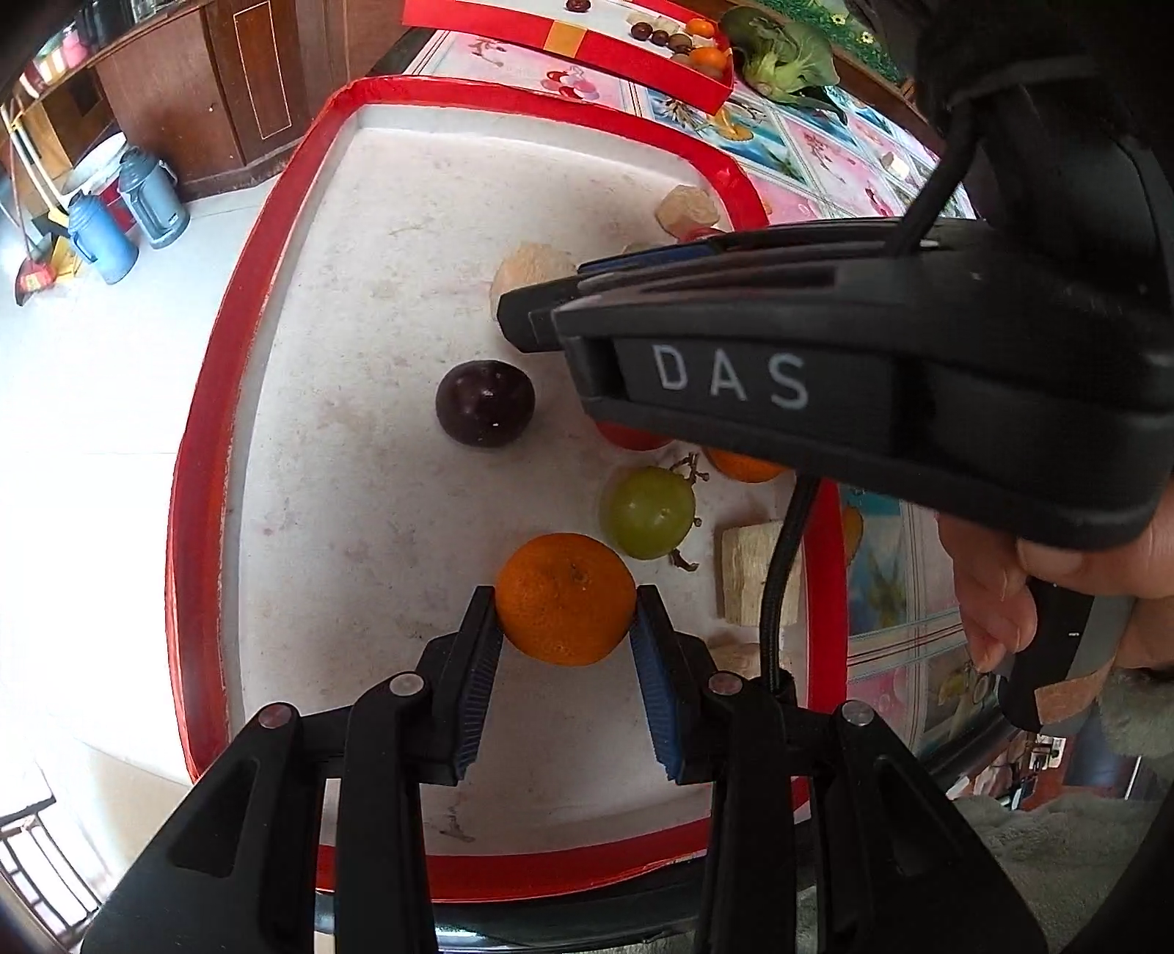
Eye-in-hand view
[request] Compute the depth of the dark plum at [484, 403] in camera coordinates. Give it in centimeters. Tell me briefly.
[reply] The depth of the dark plum at [484, 403] is 11.8 centimeters.
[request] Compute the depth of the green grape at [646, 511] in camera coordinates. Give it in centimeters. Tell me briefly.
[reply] The depth of the green grape at [646, 511] is 12.7 centimeters.
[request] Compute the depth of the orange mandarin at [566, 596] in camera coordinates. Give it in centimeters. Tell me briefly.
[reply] The depth of the orange mandarin at [566, 596] is 10.1 centimeters.
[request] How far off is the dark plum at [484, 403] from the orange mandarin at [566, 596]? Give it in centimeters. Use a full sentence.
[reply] The straight-line distance between the orange mandarin at [566, 596] and the dark plum at [484, 403] is 5.5 centimeters.
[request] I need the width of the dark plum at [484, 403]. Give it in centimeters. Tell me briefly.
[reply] Measured across, the dark plum at [484, 403] comes to 2.8 centimeters.
